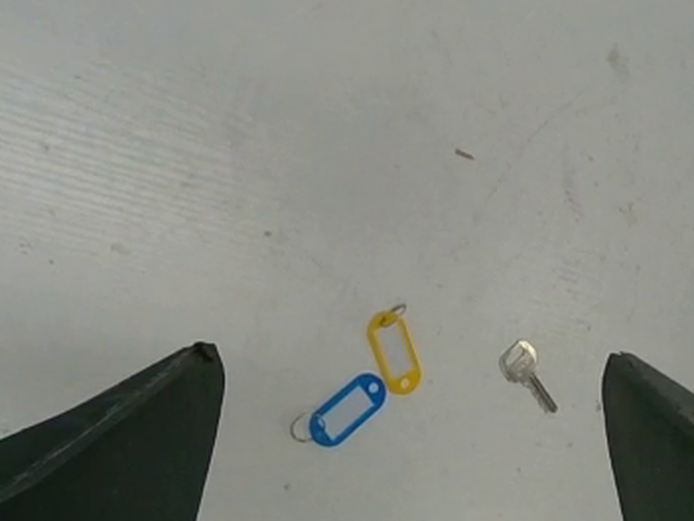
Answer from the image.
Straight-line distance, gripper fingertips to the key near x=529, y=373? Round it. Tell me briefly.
It measures 34 centimeters.
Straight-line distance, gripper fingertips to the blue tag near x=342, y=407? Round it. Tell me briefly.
It measures 28 centimeters.
